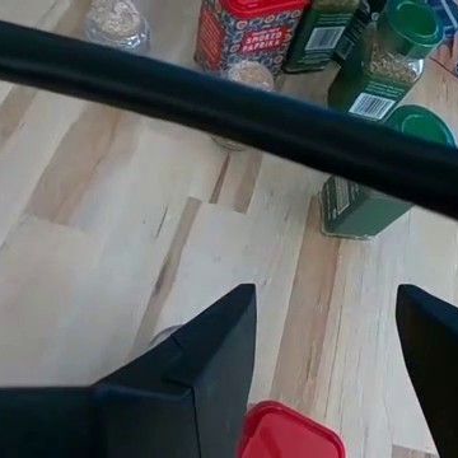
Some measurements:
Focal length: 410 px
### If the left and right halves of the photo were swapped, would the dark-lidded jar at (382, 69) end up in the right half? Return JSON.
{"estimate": "no"}

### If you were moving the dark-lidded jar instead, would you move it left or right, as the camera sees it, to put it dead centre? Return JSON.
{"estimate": "left"}

